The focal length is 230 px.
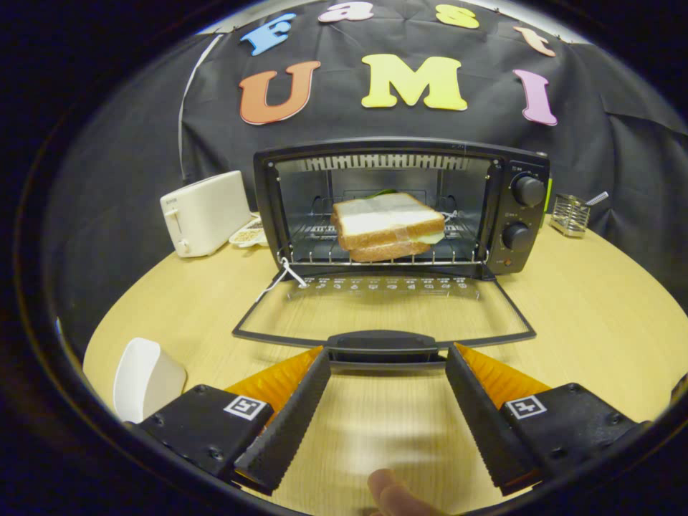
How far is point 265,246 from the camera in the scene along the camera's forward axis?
0.461 m

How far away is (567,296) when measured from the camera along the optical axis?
21.0 centimetres

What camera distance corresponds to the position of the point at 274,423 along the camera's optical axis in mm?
67

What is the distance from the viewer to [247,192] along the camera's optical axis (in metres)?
0.818

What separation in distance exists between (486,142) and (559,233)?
0.448 m

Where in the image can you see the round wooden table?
(600,323)

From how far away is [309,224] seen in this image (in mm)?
387

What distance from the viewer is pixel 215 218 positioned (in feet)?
1.478

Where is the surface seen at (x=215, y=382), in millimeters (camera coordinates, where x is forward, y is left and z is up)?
(179, 140, -138)

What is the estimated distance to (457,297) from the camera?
26.1cm

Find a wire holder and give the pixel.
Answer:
(570,214)

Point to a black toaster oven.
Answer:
(400,208)

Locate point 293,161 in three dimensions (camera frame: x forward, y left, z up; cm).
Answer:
(24.8, 6.3, 12.7)

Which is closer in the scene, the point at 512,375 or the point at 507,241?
the point at 512,375

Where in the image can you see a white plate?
[145,380]

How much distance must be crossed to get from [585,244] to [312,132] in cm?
88.6

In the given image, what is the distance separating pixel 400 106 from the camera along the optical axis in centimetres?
60.8

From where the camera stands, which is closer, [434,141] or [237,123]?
[434,141]

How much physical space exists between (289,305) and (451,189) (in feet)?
1.128

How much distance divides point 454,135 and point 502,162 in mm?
583

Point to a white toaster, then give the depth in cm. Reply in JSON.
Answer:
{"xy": [205, 212], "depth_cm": 41.3}

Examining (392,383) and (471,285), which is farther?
(471,285)

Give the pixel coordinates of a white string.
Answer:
(294, 274)
